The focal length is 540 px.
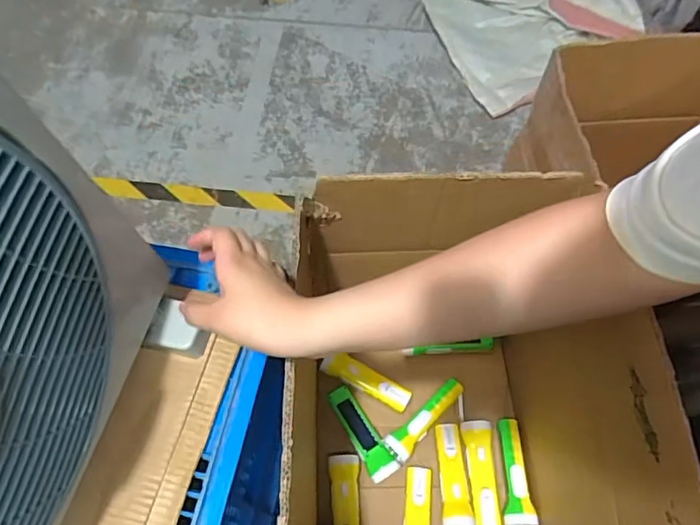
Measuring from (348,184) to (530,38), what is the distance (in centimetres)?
108.1

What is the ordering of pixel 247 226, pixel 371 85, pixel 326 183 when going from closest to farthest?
1. pixel 326 183
2. pixel 247 226
3. pixel 371 85

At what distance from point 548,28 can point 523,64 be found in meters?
0.131

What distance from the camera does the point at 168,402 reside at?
0.487m

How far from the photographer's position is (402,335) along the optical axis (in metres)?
0.399

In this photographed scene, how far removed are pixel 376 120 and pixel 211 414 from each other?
97.6 centimetres

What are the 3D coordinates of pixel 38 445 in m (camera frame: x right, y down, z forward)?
(-0.197, 0.116, 0.343)

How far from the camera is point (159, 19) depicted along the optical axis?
1.483 m

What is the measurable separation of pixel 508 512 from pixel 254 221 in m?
0.739

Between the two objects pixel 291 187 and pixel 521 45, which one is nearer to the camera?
pixel 291 187

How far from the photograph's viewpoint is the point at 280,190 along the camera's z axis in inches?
48.21

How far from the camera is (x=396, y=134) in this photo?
51.21 inches

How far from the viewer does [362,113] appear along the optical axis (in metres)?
1.332

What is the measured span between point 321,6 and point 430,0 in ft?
0.983

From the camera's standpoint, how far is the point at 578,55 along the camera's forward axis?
2.593ft

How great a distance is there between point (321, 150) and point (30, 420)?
3.345 feet

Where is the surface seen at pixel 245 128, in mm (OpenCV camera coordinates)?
(-253, -324, 1313)

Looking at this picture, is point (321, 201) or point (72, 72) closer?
point (321, 201)

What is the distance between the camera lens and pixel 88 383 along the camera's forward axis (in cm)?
38.9

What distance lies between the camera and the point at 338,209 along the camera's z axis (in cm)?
67.3

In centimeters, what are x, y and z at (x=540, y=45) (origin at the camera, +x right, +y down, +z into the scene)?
(50.1, -57.2, 142.8)

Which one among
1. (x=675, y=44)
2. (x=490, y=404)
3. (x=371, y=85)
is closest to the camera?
(x=675, y=44)

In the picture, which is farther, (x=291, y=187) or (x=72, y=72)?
(x=72, y=72)
